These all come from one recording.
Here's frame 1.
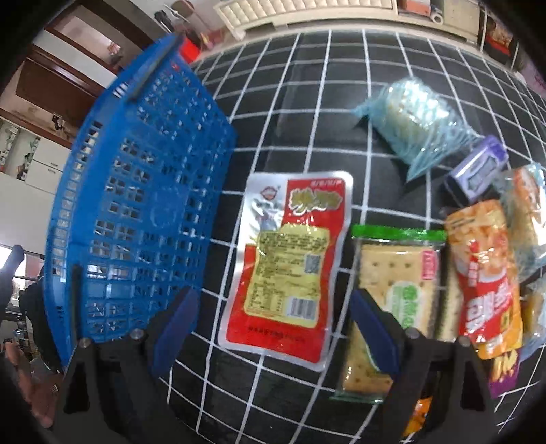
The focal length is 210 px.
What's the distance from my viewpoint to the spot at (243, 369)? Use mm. 144 millimeters
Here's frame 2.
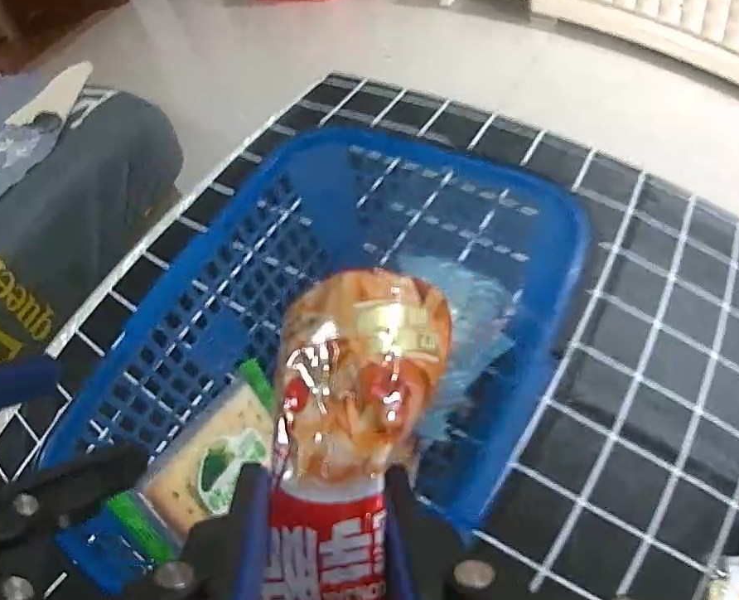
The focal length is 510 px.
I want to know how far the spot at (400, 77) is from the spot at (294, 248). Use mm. 1132 millimeters
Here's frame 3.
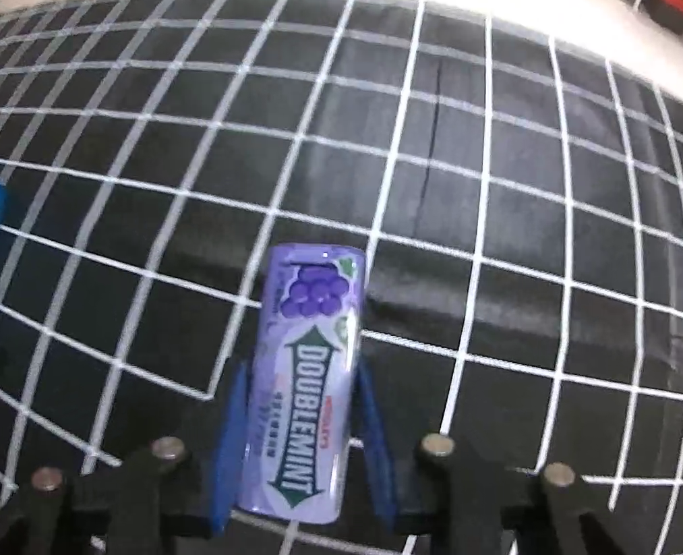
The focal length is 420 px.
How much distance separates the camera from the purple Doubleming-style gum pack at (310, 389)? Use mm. 106 millimeters
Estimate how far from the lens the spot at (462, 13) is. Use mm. 280 millimeters
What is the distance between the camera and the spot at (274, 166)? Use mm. 230 millimeters
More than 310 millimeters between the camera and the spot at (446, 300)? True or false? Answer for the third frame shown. false
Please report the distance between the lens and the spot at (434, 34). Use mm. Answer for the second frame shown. 1390 millimeters
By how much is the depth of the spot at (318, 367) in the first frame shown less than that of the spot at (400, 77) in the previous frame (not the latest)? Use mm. 1152 millimeters
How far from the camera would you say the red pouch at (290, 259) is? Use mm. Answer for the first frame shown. 147 millimeters
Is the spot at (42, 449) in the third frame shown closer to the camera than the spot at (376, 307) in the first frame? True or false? false
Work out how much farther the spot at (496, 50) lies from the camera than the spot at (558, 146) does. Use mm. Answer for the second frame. 872 millimeters
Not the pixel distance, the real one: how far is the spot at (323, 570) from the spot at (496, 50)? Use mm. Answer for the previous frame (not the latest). 1476 millimeters
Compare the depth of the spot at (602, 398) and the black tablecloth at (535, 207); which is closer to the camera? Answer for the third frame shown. the spot at (602, 398)
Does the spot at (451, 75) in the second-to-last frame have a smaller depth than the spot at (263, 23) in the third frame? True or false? false
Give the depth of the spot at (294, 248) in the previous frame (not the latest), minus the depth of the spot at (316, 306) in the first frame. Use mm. 171 millimeters
